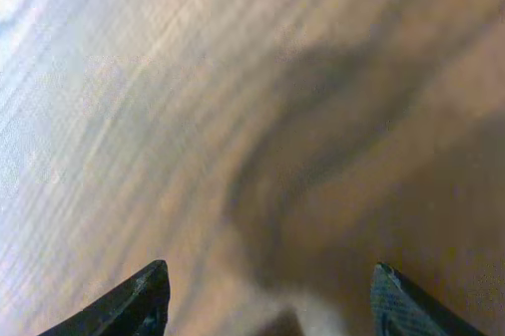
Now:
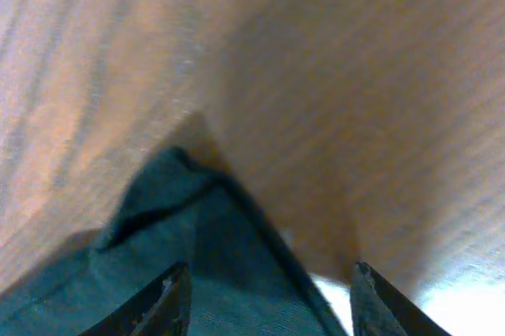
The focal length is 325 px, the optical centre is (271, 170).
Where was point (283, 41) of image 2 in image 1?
[347, 264]
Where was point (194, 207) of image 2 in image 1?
out of view
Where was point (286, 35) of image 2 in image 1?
[350, 259]
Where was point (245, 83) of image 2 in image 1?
[314, 296]
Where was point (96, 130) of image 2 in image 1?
[188, 316]
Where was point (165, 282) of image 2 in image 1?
on the gripper
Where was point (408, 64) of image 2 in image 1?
[470, 301]
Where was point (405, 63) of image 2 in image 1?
[467, 299]
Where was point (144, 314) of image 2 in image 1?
on the gripper
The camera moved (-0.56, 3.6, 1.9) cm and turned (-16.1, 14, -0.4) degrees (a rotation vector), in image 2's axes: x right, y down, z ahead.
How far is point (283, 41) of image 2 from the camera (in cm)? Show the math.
Match in image 1: (347, 264)
Lens distortion: small
With the camera's turn undone = (347, 264) rotated by (16.1, -14, 0.4) degrees = (264, 169)
Disparity in y = 169 - 41 = 128 px
Pixels from centre = 169 - 170 = -1 px
Depth = (focal length * move down - pixels from centre * move ahead) / disparity = (325 * 3.6 - (-1) * 1.9) / 128 = (1170 - (-1.9)) / 128 = 1171.9 / 128 = 9.2 cm
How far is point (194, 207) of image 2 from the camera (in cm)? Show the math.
Match in image 1: out of view, so can't triangulate
Estimated depth: about 10.2 cm
